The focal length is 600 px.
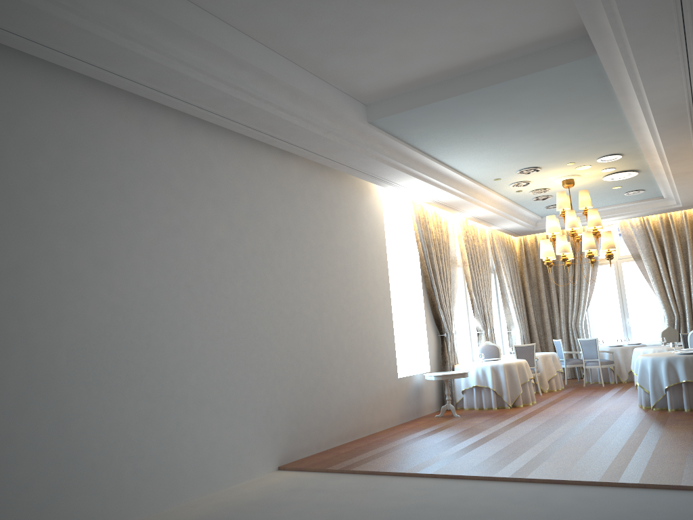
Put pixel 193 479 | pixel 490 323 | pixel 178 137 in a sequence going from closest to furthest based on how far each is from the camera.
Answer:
pixel 193 479
pixel 178 137
pixel 490 323

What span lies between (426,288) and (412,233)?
1.13m

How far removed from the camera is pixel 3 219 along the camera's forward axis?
16.1 ft

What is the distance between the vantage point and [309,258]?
859 cm

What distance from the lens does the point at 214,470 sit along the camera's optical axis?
6473mm

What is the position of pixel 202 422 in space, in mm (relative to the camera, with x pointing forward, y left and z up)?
(6432, 1541, -1744)

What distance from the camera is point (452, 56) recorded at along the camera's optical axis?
22.4 feet

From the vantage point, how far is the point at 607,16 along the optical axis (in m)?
5.34

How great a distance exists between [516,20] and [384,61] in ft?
4.86

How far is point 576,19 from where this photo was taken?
624cm

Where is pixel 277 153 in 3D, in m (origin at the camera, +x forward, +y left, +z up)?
(8.29, 0.95, 1.47)

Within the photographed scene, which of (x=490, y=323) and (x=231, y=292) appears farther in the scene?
(x=490, y=323)

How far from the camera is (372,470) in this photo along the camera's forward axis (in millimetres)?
6745

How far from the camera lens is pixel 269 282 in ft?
25.4

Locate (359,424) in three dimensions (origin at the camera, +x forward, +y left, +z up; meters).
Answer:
(9.11, -0.20, -2.49)

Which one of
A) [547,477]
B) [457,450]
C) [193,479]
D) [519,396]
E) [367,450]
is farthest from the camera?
[519,396]

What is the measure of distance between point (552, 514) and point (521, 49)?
4859 millimetres

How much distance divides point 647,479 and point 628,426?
9.77 ft

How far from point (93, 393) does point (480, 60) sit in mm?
5445

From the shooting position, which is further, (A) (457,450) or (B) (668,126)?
(B) (668,126)

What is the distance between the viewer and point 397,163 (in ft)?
30.5

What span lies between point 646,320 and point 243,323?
18735 mm

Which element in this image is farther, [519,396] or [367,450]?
[519,396]
